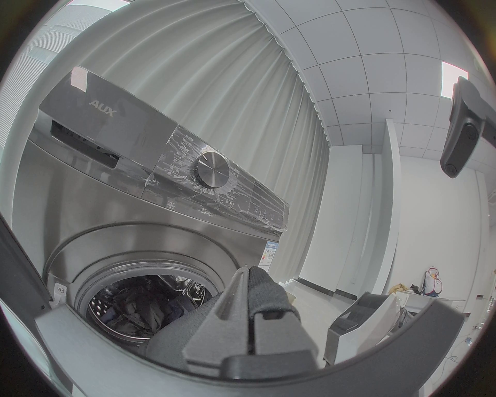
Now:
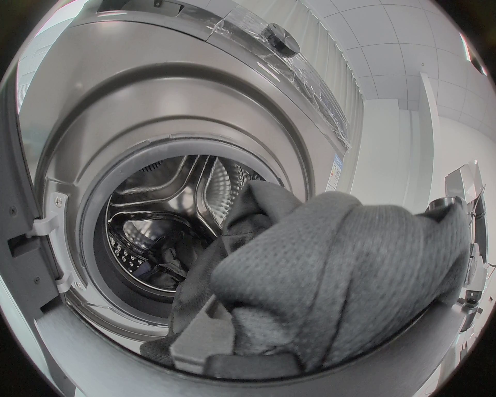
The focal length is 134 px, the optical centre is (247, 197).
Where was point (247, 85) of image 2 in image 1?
[177, 226]
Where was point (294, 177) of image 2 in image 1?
[222, 271]
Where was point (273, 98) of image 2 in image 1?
[198, 229]
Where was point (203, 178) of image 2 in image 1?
hidden
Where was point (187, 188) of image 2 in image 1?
hidden
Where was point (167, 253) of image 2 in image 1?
[130, 306]
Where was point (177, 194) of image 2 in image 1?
hidden
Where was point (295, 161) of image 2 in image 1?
[222, 261]
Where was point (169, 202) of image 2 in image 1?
hidden
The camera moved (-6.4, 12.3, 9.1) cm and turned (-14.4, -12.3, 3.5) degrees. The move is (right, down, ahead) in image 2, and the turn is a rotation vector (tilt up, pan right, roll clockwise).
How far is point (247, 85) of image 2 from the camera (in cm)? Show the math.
Match in image 1: (177, 226)
Lens distortion: too large to triangulate
Estimated depth ~ 12.3 cm
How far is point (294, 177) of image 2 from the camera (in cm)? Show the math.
Match in image 1: (222, 271)
Lens distortion: too large to triangulate
Estimated depth ~ 21.3 cm
